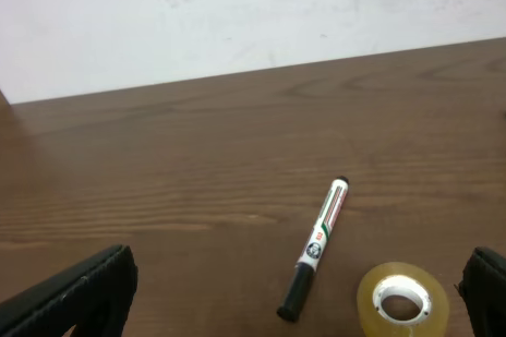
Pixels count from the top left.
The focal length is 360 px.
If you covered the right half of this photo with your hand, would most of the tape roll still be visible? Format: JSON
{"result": "no"}
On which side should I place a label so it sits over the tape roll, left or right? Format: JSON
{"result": "right"}
